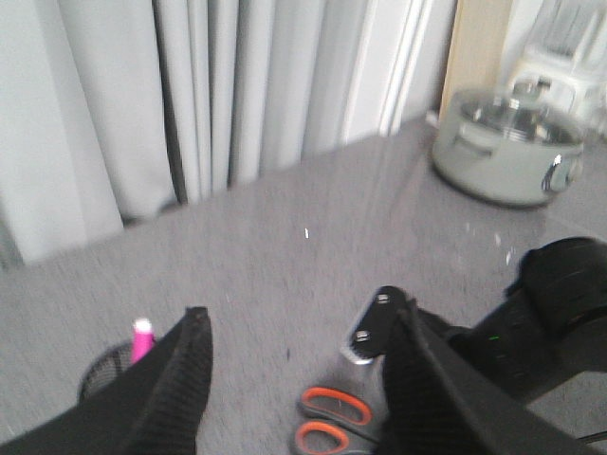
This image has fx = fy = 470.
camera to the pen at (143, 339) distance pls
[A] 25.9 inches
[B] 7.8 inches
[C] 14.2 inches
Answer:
[C] 14.2 inches
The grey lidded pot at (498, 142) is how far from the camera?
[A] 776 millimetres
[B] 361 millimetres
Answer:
[A] 776 millimetres
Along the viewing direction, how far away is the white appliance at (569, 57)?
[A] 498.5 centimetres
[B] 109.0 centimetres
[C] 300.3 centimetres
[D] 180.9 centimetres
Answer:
[B] 109.0 centimetres
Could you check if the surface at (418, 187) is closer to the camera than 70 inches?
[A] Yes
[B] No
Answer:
[A] Yes
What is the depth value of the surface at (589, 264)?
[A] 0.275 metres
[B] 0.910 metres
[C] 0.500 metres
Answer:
[A] 0.275 metres
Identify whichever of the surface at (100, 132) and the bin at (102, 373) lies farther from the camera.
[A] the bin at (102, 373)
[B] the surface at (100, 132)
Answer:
[B] the surface at (100, 132)
